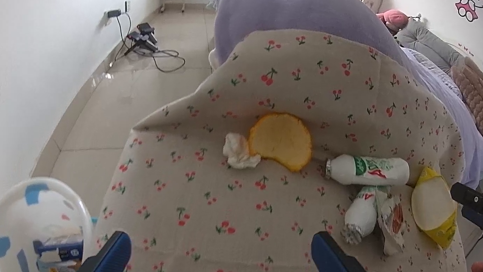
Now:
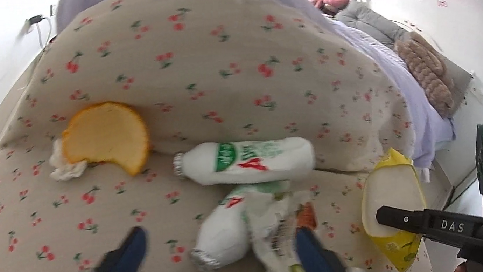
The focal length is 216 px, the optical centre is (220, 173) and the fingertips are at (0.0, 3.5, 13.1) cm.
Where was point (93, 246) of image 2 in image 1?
[270, 223]
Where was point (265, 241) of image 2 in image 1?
[384, 222]
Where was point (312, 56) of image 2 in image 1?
[412, 104]
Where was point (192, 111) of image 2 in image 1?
[340, 131]
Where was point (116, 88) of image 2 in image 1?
[301, 106]
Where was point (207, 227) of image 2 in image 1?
[353, 211]
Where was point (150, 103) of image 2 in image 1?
[317, 120]
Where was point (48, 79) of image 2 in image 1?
[239, 83]
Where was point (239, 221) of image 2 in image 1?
[373, 208]
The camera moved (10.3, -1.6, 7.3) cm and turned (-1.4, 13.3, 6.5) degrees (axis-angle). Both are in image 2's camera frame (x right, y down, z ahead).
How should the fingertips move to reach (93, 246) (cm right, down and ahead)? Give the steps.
Match in image 1: (270, 223)
Lens distortion: too large to triangulate
Depth ≈ 13.7 cm
Right of the camera ≈ -9.7 cm
Down from the camera ≈ 5.6 cm
From the fingertips = (right, down, depth) − fingertips = (-9.7, 5.6, 13.7) − (0.0, 3.5, 13.1) = (-9.7, 2.1, 0.6) cm
Is that point where the fingertips would close? no
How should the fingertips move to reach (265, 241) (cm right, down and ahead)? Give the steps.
Match in image 1: (384, 222)
Lens distortion: too large to triangulate
Depth ≈ 13.7 cm
Right of the camera ≈ 3.0 cm
Down from the camera ≈ 4.5 cm
From the fingertips = (right, down, depth) − fingertips = (3.0, 4.5, 13.7) − (0.0, 3.5, 13.1) = (3.0, 1.0, 0.6) cm
Is that point where the fingertips would close? maybe
